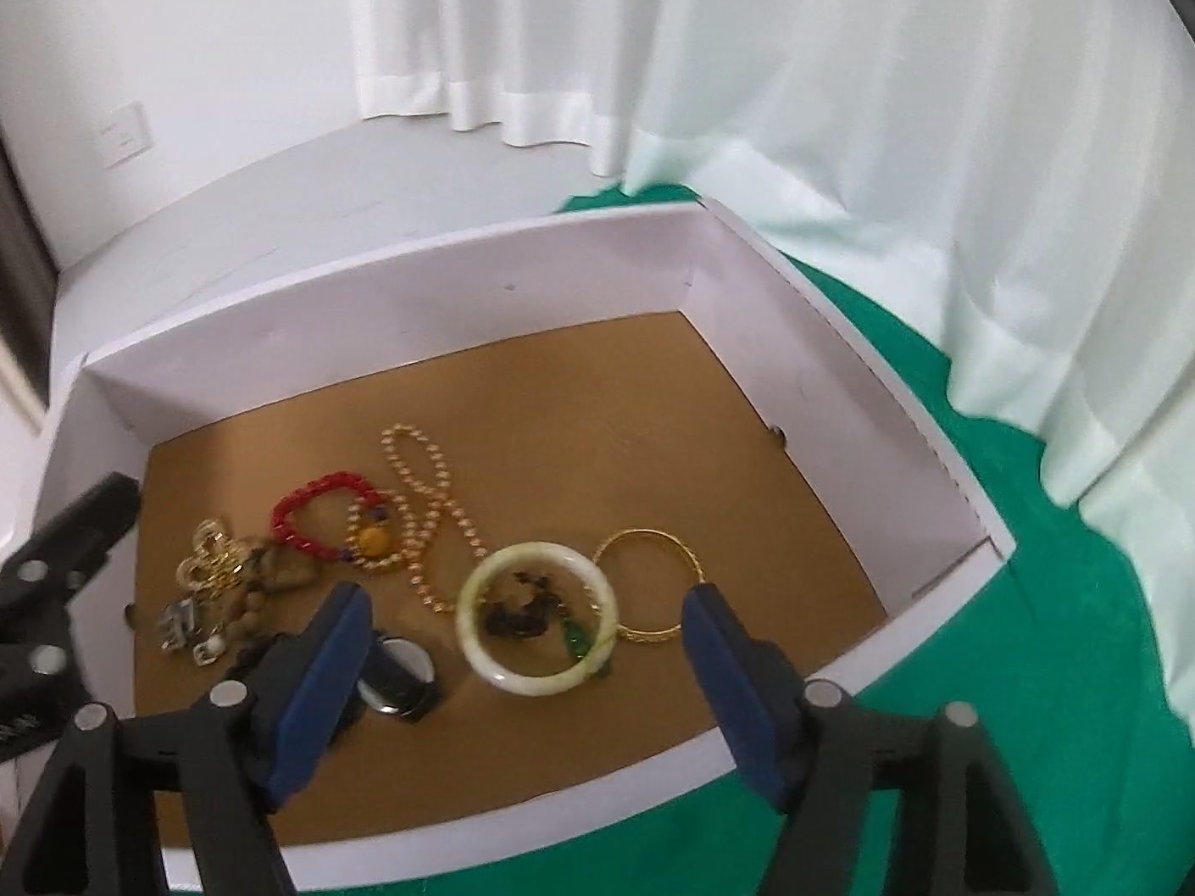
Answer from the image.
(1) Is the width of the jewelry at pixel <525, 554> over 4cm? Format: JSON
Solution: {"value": true}
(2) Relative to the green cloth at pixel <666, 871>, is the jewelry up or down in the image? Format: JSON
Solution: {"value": "up"}
